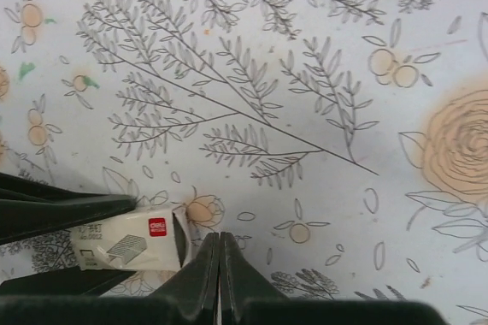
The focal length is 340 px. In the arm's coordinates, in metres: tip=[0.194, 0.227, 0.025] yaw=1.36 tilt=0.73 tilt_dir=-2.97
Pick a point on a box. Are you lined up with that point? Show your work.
Box: pixel (148, 238)
Going straight down, the gripper lands at: (229, 231)
Offset right in the picture ~ -0.035 m
Offset up in the picture ~ -0.001 m
Picture right, in the arm's axes = (cos(yaw), sin(yaw)) = (cos(1.36), sin(1.36)) = (0.209, 0.978)
Picture up, in the arm's axes = (-sin(yaw), cos(yaw)) = (-0.978, 0.209)
Move = offset right * picture right + offset up * picture up = -0.035 * (0.209, 0.978) + (-0.001) * (-0.978, 0.209) = (-0.006, -0.034) m
New position = tip + move = (0.194, 0.227) + (-0.006, -0.034) = (0.188, 0.193) m
Length of the move = sqrt((-0.006)**2 + (-0.034)**2) = 0.035 m
Lined up (within 0.02 m)? 0.035 >= 0.02, so no
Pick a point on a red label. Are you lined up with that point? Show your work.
Red label: pixel (157, 223)
Going straight down, the gripper lands at: (229, 231)
Offset right in the picture ~ -0.030 m
Offset up in the picture ~ 0.006 m
Picture right, in the arm's axes = (cos(yaw), sin(yaw)) = (cos(1.36), sin(1.36)) = (0.209, 0.978)
Picture up, in the arm's axes = (-sin(yaw), cos(yaw)) = (-0.978, 0.209)
Move = offset right * picture right + offset up * picture up = -0.030 * (0.209, 0.978) + 0.006 * (-0.978, 0.209) = (-0.012, -0.028) m
New position = tip + move = (0.194, 0.227) + (-0.012, -0.028) = (0.182, 0.199) m
Length of the move = sqrt((-0.012)**2 + (-0.028)**2) = 0.030 m
Lined up (within 0.02 m)? 0.030 >= 0.02, so no
